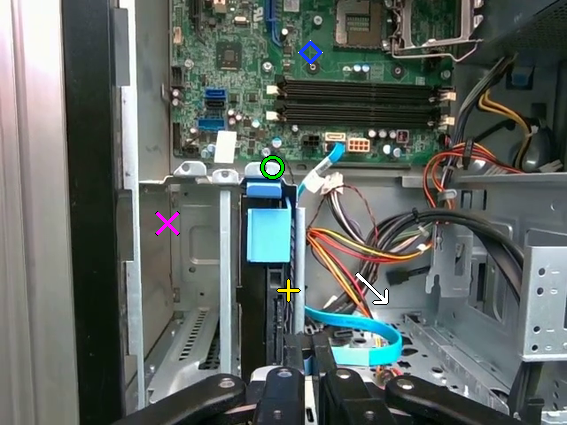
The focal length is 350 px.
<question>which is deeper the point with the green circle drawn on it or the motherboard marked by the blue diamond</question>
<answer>The motherboard marked by the blue diamond.</answer>
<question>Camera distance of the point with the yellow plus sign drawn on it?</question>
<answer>~0.18 m.</answer>
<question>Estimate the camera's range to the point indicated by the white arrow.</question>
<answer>~0.34 m.</answer>
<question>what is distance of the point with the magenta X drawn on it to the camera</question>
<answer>~0.31 m.</answer>
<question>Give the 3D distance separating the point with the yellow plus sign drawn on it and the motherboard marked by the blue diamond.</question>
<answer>~0.22 m.</answer>
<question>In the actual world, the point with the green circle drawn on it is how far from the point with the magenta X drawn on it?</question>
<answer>~0.17 m.</answer>
